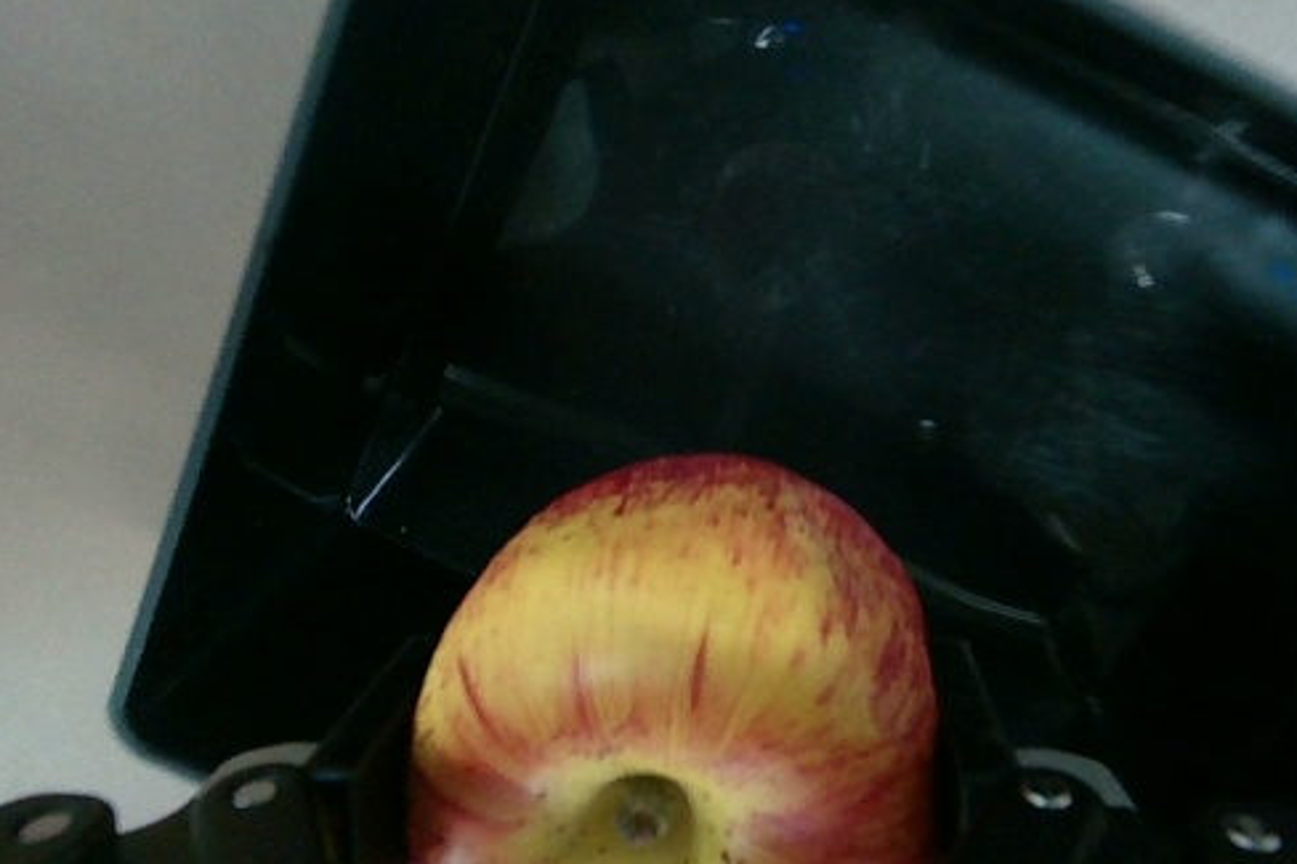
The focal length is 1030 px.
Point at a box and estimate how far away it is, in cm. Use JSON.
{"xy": [955, 261], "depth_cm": 30.7}
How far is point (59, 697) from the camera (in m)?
0.372
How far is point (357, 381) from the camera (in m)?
0.294
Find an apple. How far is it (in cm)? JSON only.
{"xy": [676, 716], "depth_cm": 11.5}
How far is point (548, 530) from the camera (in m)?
0.131
